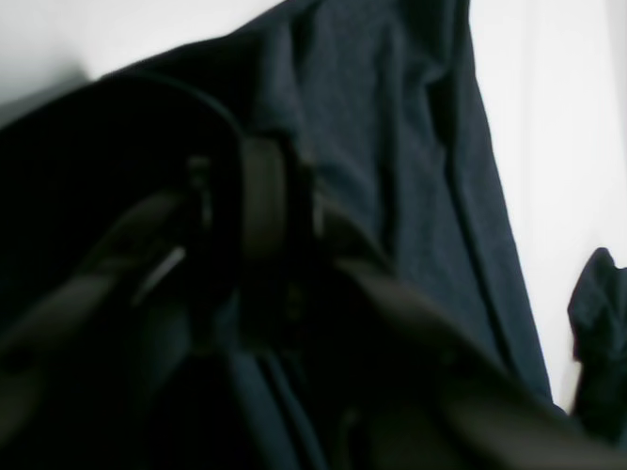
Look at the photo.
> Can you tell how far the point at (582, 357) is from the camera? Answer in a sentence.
In this image, the depth of the point at (582, 357) is roughly 51.2 centimetres.
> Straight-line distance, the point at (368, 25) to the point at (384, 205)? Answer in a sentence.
The direct distance between the point at (368, 25) and the point at (384, 205) works out to 8.4 centimetres.
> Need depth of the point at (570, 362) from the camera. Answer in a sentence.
The distance between the lens and the point at (570, 362) is 48.8 centimetres.
